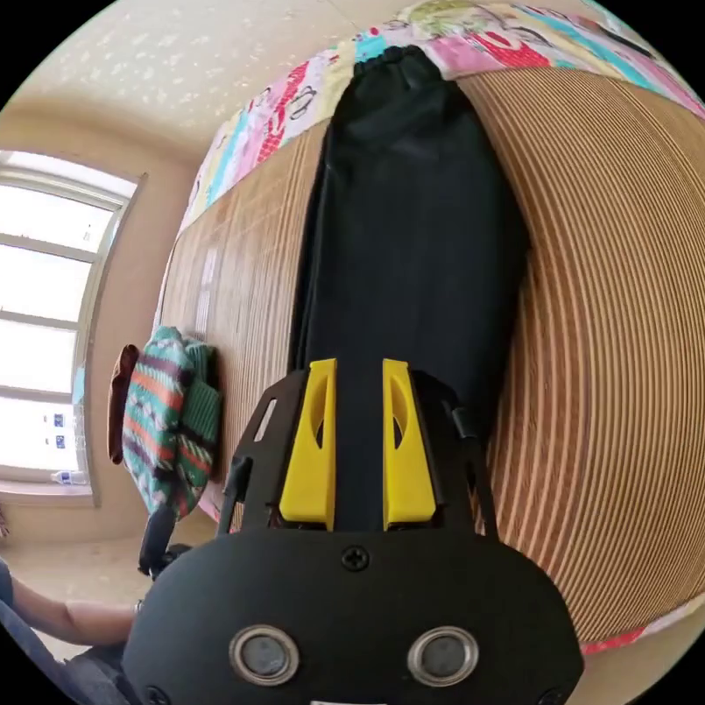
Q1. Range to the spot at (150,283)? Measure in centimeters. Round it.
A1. 108 cm from the camera.

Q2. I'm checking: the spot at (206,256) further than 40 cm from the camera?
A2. Yes.

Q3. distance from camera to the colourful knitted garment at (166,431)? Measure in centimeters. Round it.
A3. Somewhere near 37 cm.

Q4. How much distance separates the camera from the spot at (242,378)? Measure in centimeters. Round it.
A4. That's 42 cm.

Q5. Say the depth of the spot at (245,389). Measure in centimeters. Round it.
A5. The camera is 41 cm from the spot at (245,389).

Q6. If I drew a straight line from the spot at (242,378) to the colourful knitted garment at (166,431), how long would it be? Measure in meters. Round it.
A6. About 0.19 m.

